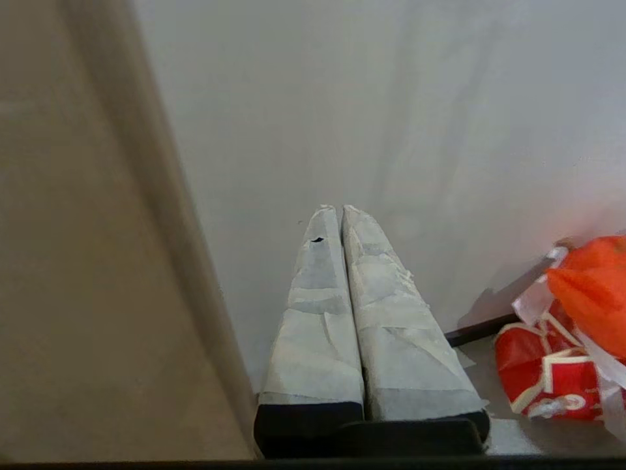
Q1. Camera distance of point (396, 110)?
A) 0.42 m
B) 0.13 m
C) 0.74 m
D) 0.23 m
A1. A) 0.42 m

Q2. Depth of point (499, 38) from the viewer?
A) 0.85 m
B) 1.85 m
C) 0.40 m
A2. C) 0.40 m

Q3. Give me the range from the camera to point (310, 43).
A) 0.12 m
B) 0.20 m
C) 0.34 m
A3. C) 0.34 m

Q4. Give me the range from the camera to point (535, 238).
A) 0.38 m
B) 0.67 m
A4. B) 0.67 m

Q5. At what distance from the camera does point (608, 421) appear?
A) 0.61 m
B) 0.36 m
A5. A) 0.61 m

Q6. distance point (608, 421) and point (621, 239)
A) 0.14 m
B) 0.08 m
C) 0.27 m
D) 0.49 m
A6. C) 0.27 m

